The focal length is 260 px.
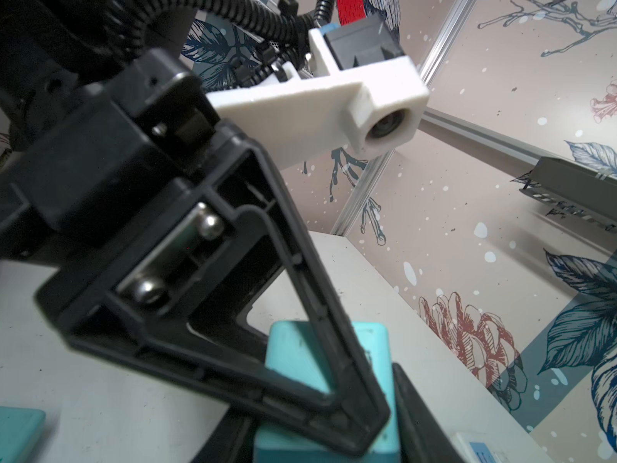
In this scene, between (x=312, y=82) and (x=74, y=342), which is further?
(x=312, y=82)

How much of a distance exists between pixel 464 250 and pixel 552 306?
189 millimetres

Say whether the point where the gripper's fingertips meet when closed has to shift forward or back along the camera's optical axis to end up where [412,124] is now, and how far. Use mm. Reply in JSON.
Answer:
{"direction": "forward", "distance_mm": 25}

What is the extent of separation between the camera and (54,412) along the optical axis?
21.1cm

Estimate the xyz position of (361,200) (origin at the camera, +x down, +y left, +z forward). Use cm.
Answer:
(-9.8, -17.7, 85.0)

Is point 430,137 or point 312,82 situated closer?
point 312,82

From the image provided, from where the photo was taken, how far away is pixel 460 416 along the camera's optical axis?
0.406 m

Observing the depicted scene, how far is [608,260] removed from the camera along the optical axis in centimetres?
42.8

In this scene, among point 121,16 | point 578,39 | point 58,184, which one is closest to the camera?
point 58,184

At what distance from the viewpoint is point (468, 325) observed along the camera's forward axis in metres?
0.580

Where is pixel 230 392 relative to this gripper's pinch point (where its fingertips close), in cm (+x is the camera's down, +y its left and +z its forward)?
(-0.9, 2.6, -2.4)

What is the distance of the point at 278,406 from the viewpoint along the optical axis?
7.1 centimetres

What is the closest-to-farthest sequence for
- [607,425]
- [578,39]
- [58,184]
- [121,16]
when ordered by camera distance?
1. [58,184]
2. [121,16]
3. [607,425]
4. [578,39]

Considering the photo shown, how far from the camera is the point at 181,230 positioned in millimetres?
71

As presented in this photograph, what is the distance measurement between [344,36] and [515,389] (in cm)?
67.9

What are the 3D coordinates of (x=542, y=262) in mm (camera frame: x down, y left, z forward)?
(58, -480, 497)

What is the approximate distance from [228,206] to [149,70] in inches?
1.43

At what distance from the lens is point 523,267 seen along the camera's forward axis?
1.702 ft

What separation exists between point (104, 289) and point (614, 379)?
0.700 metres

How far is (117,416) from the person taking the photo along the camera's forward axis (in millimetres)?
224

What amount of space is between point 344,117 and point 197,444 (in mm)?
270

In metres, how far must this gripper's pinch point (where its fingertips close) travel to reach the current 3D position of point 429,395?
0.421

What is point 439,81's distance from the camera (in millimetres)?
701

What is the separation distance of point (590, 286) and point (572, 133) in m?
0.283

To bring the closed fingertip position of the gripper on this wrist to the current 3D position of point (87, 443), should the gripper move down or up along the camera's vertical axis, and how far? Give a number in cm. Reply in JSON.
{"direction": "down", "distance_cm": 9.6}

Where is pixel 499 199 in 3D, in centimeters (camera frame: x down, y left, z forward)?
(-7.0, -44.2, 56.7)

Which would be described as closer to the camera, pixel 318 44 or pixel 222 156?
pixel 222 156
